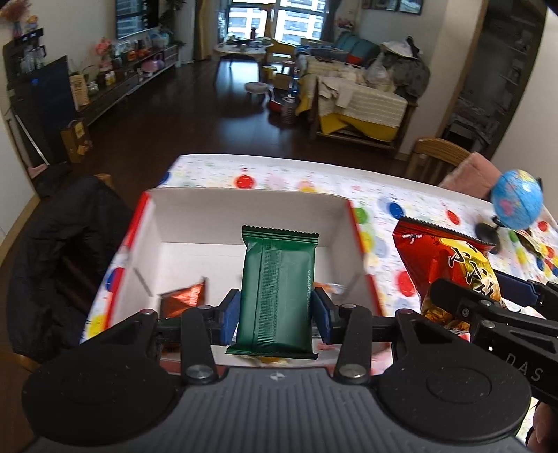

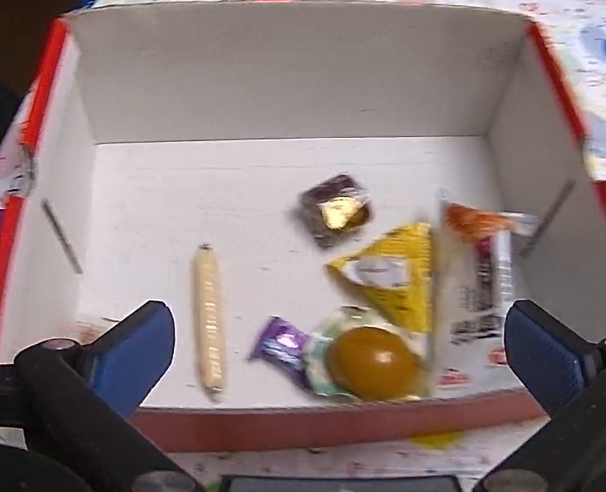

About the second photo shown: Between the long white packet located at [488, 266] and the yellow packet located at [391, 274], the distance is 5.0 centimeters.
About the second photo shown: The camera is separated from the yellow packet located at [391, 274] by 30.9 centimeters.
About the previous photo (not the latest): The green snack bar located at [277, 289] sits 15.2 centimeters from the camera.
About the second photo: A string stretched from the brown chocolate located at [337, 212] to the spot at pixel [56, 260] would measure 15.4 centimeters.
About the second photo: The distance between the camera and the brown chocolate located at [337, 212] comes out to 33.6 centimeters.
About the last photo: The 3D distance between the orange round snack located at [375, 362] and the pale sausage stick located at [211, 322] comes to 8.9 centimeters.
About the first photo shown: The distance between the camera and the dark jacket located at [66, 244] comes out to 38.4 centimeters.
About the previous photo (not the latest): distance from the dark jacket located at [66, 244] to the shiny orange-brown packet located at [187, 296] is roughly 32.4 centimeters
